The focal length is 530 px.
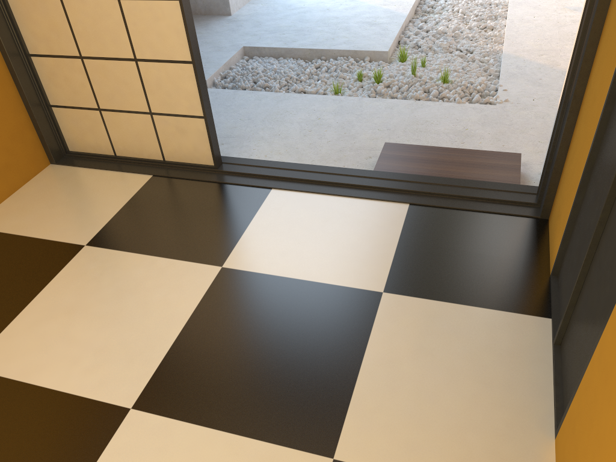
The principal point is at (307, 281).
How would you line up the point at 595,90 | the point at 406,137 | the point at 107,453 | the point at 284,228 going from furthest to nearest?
the point at 406,137 → the point at 284,228 → the point at 595,90 → the point at 107,453

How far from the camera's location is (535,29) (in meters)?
4.31

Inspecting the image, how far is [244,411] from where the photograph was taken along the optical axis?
1638mm

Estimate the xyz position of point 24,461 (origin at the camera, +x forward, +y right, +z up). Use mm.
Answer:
(1565, -834, -530)

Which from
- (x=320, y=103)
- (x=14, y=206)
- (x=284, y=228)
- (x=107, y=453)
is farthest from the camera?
(x=320, y=103)

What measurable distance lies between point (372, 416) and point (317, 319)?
1.45 ft

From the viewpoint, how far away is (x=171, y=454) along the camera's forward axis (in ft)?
5.07

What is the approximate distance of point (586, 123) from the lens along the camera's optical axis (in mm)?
1762

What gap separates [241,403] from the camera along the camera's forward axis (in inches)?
65.4

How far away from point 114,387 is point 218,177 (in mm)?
1285

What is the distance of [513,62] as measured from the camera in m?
3.85

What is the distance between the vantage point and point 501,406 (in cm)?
159

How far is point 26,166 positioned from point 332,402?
2145 mm

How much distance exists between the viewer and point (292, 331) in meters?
1.87

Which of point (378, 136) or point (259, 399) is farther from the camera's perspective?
point (378, 136)

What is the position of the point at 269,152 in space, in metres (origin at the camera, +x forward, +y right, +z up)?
(3.11, -0.22, 0.75)

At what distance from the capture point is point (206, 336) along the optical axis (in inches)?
74.1

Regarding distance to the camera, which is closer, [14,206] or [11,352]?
[11,352]

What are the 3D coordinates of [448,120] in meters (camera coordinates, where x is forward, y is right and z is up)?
(3.26, 0.86, 0.99)

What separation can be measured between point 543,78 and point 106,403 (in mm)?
3433

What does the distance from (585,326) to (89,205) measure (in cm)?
220

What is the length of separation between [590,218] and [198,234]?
153 cm

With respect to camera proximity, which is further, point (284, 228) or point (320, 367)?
point (284, 228)
